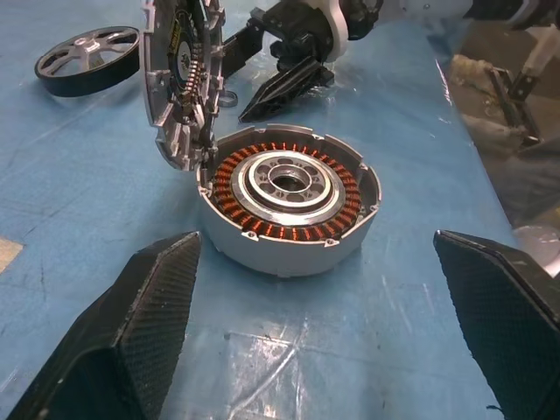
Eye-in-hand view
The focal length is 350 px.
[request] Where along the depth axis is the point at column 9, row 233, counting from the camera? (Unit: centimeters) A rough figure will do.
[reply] 17 centimeters
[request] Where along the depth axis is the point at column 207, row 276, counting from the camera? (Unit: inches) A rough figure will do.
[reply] 7 inches
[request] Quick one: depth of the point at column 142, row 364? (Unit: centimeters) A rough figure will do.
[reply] 7 centimeters
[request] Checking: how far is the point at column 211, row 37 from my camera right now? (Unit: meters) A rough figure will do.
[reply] 0.17 meters
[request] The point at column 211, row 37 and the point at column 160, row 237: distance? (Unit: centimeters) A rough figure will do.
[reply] 10 centimeters
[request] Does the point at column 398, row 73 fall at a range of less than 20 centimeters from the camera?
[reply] no
